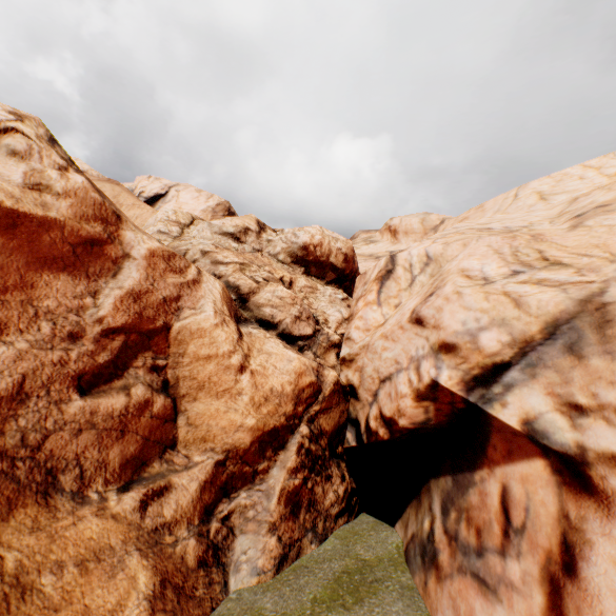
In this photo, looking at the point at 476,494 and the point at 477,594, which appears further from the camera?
the point at 476,494

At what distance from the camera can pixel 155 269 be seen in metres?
7.35

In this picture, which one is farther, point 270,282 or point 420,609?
point 270,282

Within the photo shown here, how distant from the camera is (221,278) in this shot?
10164 millimetres

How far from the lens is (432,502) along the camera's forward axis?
26.6ft

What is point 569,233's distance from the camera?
24.9 ft

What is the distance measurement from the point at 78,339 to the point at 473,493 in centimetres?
802

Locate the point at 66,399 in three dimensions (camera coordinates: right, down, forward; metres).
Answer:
(-4.38, 1.66, 5.99)

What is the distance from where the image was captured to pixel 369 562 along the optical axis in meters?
8.85

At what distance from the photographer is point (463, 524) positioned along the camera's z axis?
21.4 ft

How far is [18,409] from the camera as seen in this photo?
5.45m

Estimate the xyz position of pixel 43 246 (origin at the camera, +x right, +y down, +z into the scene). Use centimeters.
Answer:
(-469, -108, 583)

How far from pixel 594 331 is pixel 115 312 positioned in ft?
27.0

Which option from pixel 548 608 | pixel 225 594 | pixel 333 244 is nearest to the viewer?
pixel 548 608

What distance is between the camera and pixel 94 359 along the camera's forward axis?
21.3 feet

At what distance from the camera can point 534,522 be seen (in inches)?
188

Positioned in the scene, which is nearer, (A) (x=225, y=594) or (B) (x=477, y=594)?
(B) (x=477, y=594)

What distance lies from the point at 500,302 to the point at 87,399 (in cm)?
784

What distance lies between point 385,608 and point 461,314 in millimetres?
6315

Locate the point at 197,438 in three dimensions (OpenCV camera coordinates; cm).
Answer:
(-266, 312, 800)

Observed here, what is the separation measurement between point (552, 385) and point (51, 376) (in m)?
8.16

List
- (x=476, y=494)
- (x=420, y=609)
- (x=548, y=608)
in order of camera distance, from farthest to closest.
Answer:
(x=420, y=609) → (x=476, y=494) → (x=548, y=608)

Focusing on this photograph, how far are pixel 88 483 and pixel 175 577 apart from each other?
2.65 meters
